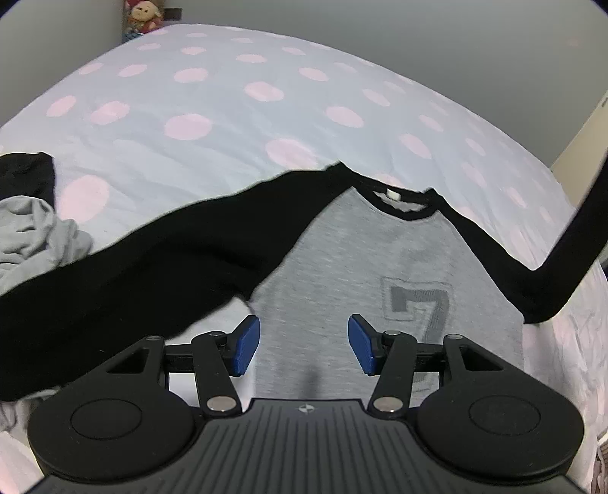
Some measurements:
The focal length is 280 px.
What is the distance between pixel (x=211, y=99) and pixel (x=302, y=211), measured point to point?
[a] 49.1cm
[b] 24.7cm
b

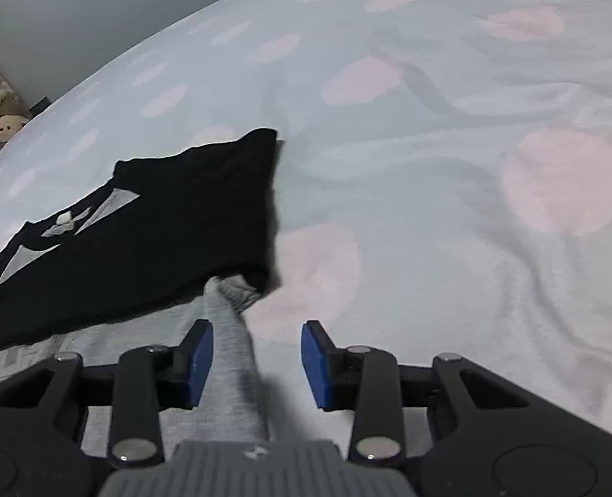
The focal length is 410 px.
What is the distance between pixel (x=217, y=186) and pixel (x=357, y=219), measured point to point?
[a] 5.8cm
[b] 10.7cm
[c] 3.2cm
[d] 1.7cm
b

